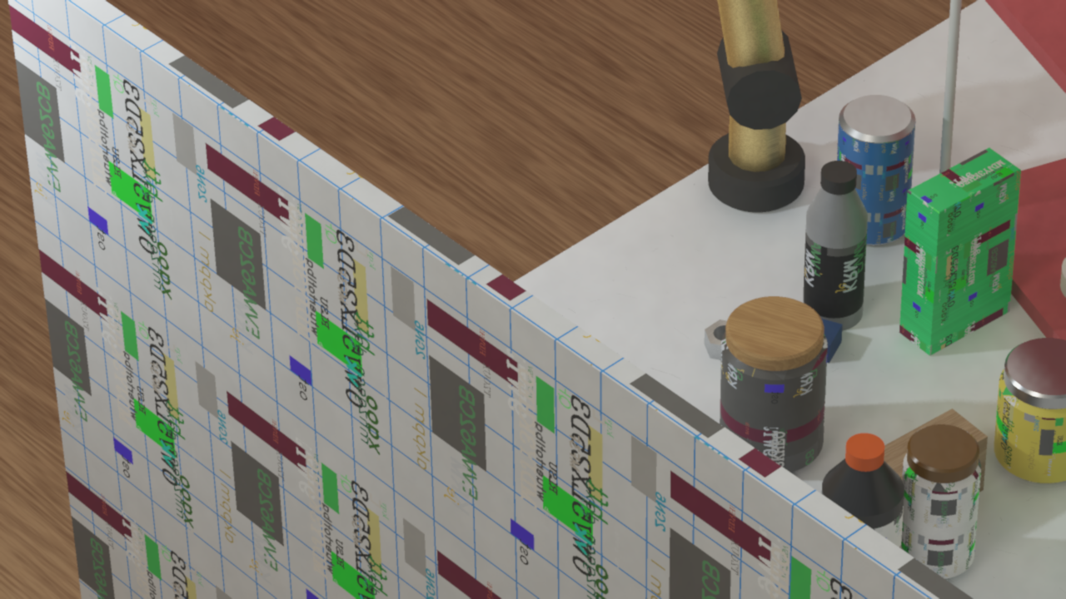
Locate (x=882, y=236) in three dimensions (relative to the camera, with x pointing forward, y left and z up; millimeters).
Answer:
(3523, -304, 55)

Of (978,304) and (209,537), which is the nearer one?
(209,537)

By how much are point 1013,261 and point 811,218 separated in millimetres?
210

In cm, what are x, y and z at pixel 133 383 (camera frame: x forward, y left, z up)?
(305.8, 30.2, -6.4)

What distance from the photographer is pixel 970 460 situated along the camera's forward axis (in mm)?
3145

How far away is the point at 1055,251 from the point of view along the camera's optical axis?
11.478 ft

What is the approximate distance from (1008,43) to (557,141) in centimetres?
115.2

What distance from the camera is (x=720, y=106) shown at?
487.7 centimetres

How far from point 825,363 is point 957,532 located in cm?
18.5

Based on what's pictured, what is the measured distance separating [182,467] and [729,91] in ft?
2.237

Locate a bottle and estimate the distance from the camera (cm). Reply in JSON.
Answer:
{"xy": [836, 247], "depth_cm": 338.8}

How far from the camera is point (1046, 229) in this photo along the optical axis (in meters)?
3.522

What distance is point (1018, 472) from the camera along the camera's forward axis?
3294 mm

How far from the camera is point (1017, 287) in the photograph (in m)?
3.467

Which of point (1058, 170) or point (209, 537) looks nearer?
point (209, 537)

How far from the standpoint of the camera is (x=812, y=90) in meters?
4.898

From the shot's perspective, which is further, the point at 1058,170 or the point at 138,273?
the point at 1058,170

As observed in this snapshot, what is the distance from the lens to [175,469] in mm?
3072
